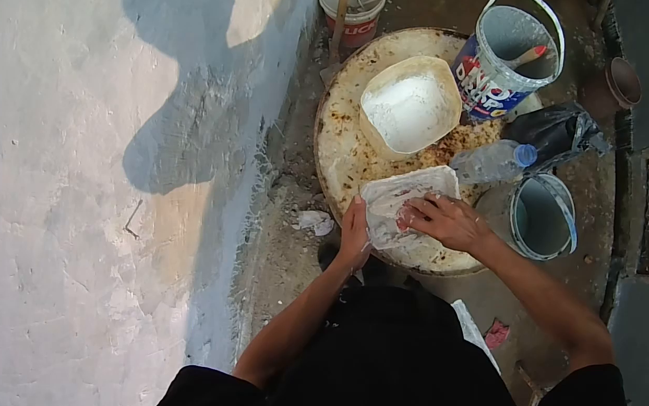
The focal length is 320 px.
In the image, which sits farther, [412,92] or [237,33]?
[237,33]

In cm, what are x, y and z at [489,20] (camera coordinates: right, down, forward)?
(34.1, -37.9, 52.4)

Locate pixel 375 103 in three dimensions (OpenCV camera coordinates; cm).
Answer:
(10.1, -19.8, 61.2)

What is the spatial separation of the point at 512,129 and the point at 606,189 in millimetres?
1600

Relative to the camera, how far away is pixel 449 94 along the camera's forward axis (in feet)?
1.808

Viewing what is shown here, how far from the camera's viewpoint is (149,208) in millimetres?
557

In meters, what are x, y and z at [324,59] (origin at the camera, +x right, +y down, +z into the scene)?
(-0.014, -0.754, 1.572)

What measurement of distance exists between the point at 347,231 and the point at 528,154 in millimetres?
312

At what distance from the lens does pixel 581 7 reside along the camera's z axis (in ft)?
5.063

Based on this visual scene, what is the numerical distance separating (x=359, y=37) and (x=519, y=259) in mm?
1430

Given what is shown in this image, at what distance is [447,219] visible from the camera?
0.426 metres

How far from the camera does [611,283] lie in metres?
1.409

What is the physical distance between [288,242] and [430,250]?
965 mm

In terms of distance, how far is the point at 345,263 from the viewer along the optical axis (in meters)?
0.512

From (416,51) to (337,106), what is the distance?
0.763 feet

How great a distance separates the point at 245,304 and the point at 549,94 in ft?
6.772

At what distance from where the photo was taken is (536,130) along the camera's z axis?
0.506 metres

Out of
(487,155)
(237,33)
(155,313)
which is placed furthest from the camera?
(237,33)

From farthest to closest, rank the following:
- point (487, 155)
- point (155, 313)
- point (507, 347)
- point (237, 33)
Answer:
1. point (507, 347)
2. point (237, 33)
3. point (155, 313)
4. point (487, 155)

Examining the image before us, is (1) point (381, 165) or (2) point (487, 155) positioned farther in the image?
(1) point (381, 165)

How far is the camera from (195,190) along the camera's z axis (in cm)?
73.7

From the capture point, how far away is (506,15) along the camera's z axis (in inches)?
19.01
